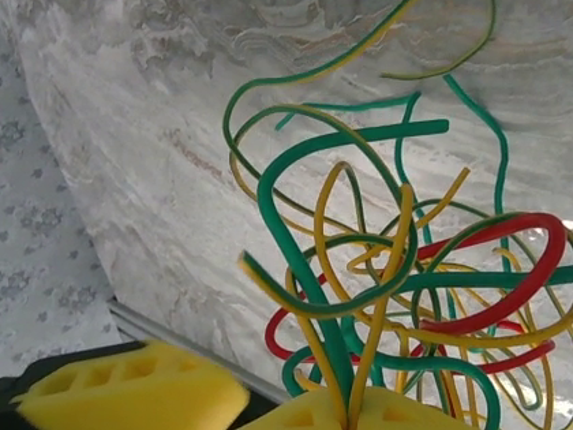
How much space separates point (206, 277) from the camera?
46.1 cm

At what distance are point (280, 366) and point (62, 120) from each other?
0.352m

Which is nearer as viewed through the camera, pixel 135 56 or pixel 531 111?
pixel 531 111

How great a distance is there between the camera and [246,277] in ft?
1.324

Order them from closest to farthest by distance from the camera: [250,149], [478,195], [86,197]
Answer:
[478,195] → [250,149] → [86,197]

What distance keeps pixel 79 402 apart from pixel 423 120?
6.27 inches

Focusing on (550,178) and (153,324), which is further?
(153,324)

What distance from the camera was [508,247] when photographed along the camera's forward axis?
0.210 m

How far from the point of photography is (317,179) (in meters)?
0.289

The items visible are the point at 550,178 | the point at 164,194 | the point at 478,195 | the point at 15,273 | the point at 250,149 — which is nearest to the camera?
the point at 550,178

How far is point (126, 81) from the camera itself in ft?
1.379

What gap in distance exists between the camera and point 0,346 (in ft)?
2.283

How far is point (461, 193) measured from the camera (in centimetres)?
21.6

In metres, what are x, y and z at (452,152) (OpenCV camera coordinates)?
(0.068, -0.026, 0.211)

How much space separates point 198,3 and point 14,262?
0.520m

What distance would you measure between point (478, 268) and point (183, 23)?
0.224 metres

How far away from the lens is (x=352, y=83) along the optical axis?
0.239 m

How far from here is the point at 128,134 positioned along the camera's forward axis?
18.03 inches

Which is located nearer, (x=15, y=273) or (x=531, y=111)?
(x=531, y=111)

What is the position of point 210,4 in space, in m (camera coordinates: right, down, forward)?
(-0.041, -0.115, 0.296)

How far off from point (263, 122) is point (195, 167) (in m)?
0.104

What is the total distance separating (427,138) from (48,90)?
47.3 centimetres

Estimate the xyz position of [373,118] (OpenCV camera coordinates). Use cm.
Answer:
(3.9, -4.4, 23.7)
